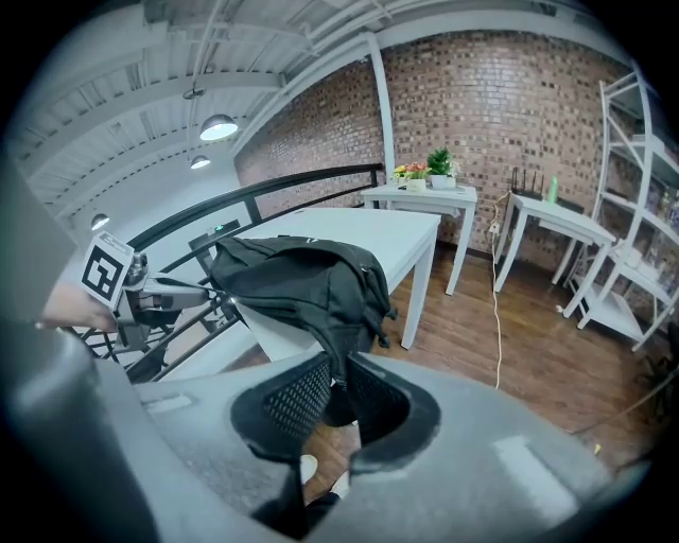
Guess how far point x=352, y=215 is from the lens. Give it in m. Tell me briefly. Roughly 0.609 m from the viewpoint.
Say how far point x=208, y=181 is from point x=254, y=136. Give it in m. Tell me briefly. Roughly 2.383 m in a straight line.
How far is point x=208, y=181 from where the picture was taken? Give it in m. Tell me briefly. Estimated at 3.857 m.
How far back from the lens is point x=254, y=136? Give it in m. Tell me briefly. 2.901 m from the camera.
